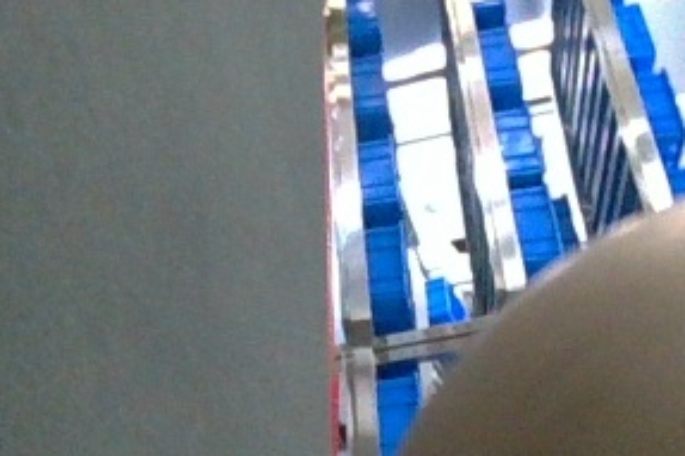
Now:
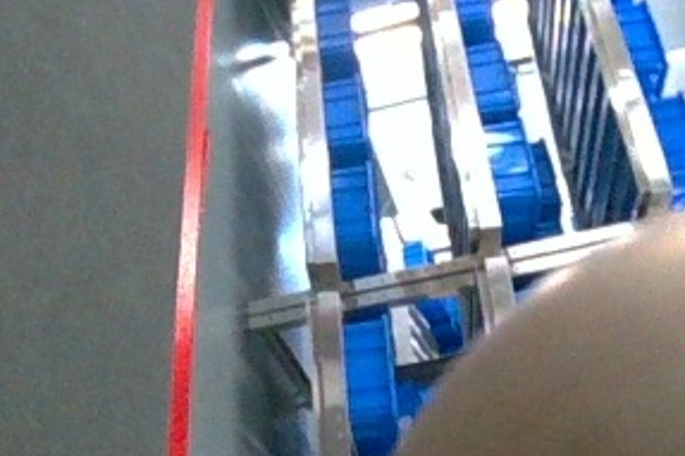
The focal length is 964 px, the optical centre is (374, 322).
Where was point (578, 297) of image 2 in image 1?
on the gripper
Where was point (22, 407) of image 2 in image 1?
out of view
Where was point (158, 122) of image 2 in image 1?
[299, 383]
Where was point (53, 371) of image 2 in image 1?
out of view
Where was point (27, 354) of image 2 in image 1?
out of view
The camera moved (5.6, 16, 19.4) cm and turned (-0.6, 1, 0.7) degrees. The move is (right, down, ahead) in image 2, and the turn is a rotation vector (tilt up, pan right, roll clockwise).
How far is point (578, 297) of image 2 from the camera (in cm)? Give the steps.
Match in image 1: it moves with the camera, so can't triangulate
Depth by eye ≈ 8.2 cm
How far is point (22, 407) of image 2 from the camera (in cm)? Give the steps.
Match in image 1: out of view, so can't triangulate
Depth by eye ≈ 35.6 cm
